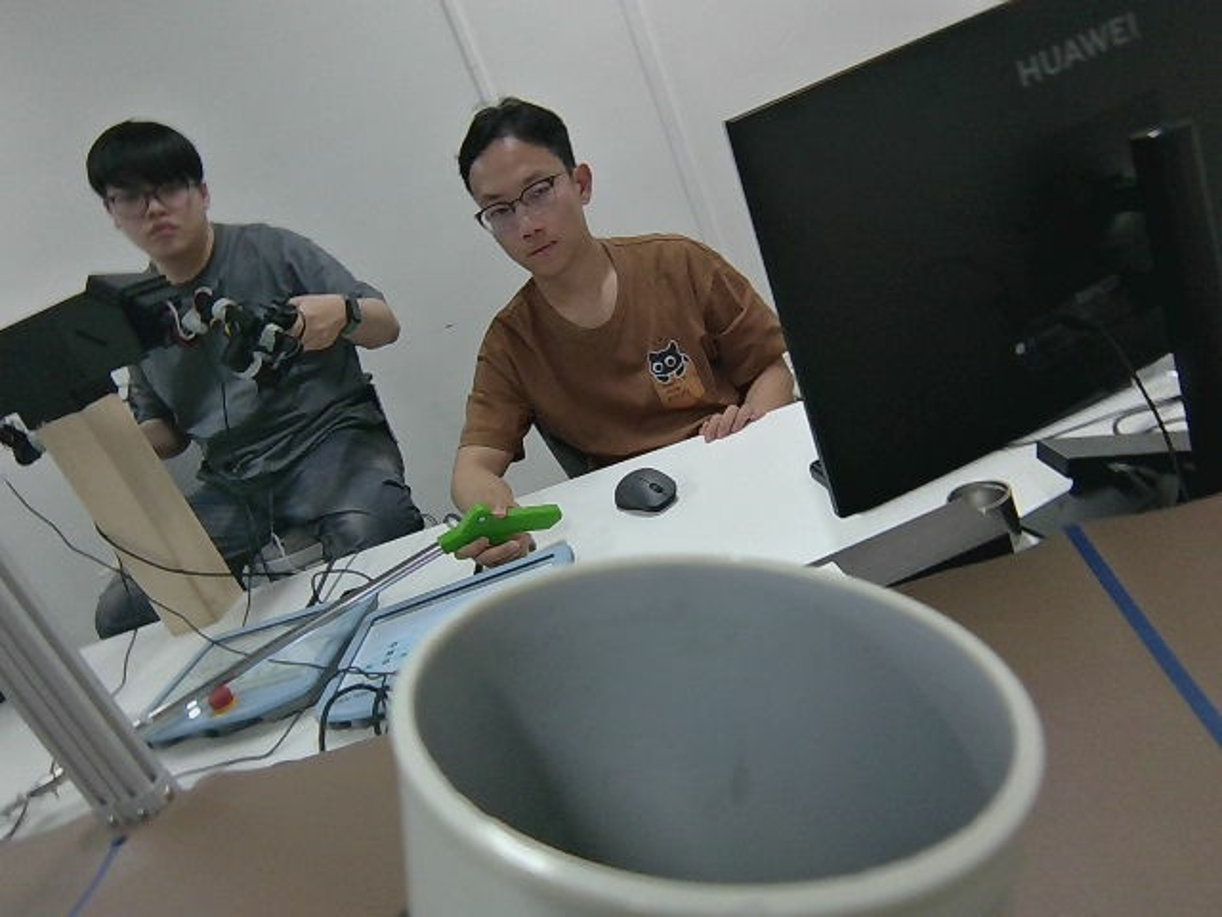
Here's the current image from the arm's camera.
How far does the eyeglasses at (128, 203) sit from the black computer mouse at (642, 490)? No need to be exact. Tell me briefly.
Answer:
Roughly 46 in in a straight line.
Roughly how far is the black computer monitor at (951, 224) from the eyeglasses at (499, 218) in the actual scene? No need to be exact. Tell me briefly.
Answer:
That's roughly 35 in.
